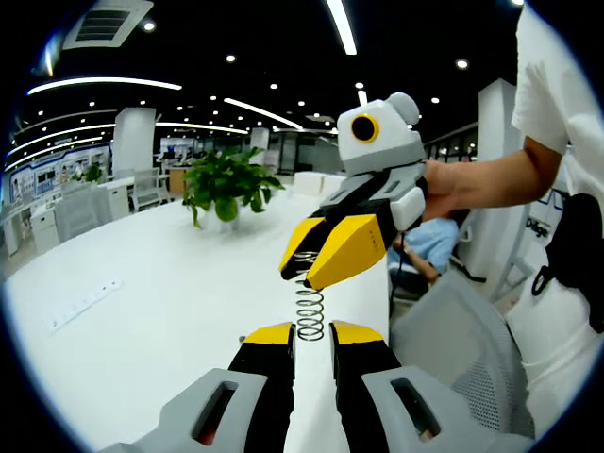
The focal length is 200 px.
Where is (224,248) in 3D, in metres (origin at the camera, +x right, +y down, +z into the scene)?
(-0.261, 0.057, 0.573)

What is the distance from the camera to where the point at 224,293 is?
1.277 feet

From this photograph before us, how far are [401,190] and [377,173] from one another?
0.193ft

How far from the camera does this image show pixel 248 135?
5719mm

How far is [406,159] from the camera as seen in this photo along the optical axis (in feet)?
0.49

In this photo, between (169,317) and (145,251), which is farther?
(145,251)

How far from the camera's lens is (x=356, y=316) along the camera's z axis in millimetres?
366

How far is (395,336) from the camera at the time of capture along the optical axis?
304 mm

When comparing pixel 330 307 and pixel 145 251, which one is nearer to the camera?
pixel 330 307

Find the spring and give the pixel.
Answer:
(310, 311)

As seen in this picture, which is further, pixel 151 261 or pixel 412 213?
pixel 151 261

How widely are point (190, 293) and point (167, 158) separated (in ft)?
20.99

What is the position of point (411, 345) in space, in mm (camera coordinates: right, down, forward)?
(167, 189, 255)

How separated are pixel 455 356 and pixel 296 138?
20.150ft

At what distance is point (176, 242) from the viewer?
568mm

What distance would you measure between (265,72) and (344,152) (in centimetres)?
435.8

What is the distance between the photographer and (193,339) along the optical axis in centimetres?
25.9

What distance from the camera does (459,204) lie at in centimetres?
19.7
